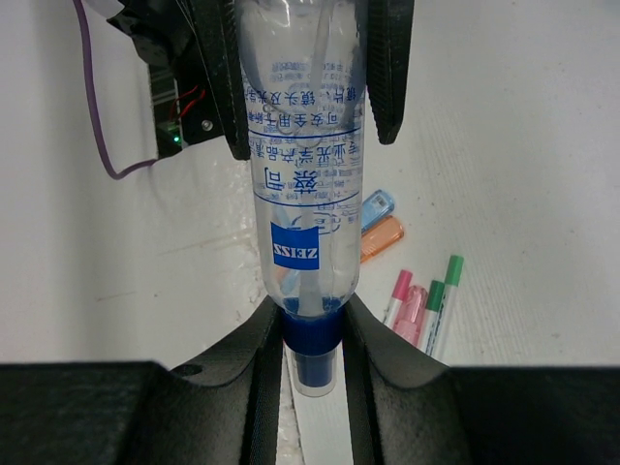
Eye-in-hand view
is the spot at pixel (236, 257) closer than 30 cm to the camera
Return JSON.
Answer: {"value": false}
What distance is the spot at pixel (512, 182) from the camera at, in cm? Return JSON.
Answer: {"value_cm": 38.7}
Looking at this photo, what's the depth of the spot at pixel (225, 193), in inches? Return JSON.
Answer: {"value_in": 17.9}
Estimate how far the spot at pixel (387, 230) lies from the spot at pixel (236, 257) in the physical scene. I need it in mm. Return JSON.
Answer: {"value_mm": 174}
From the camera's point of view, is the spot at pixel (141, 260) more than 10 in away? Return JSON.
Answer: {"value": true}
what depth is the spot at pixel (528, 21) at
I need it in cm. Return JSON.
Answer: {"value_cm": 40.7}
